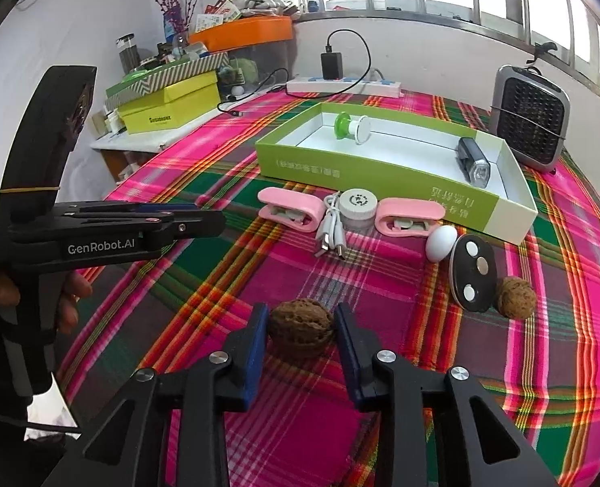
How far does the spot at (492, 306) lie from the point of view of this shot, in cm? The depth is 11.5 cm.
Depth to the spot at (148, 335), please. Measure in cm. The spot at (148, 335) sits about 12.9 cm away.
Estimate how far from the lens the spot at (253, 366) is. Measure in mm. The depth is 77 mm.
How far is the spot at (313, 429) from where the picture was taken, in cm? Its depth is about 8.9 cm.
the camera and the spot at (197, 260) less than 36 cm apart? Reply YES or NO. YES
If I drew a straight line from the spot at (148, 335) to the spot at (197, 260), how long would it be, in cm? ~6.4 cm
